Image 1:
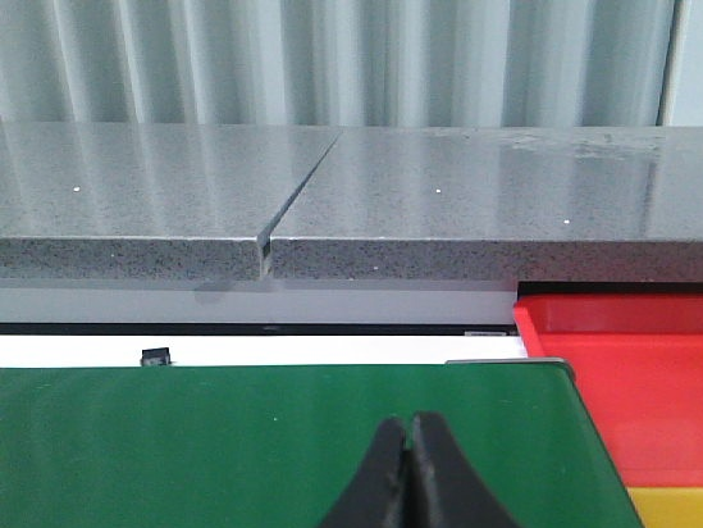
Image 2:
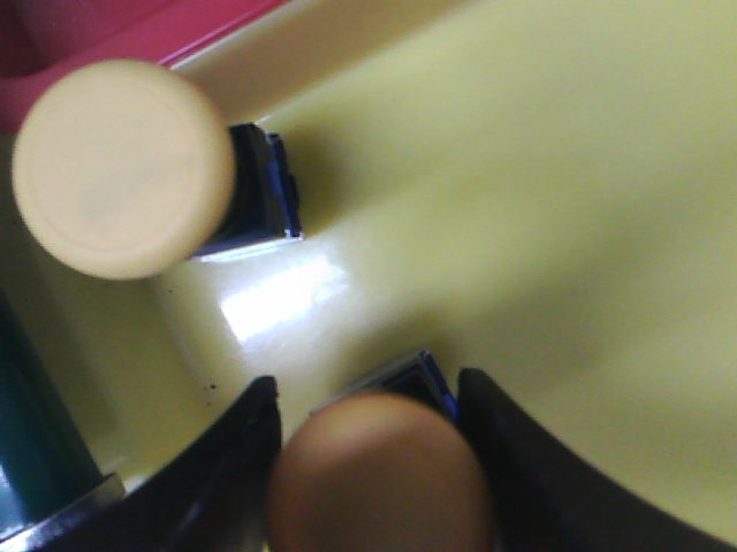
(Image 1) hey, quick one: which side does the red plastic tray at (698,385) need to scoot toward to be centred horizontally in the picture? left
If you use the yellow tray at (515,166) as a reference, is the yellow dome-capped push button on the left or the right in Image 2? left
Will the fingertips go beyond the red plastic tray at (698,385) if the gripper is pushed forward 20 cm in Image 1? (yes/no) No
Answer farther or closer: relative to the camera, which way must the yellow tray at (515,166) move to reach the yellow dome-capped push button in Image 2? closer
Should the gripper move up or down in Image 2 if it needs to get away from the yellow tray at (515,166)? down
